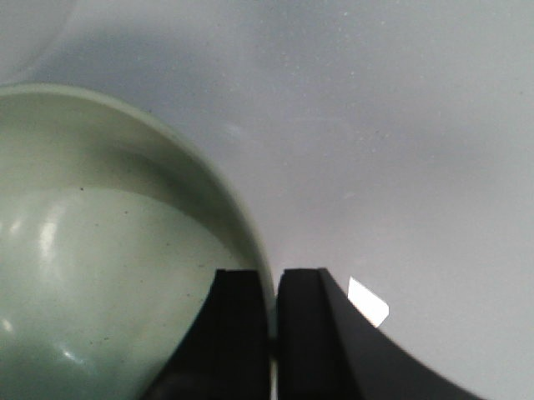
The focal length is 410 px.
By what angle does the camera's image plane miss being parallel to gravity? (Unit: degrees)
80 deg
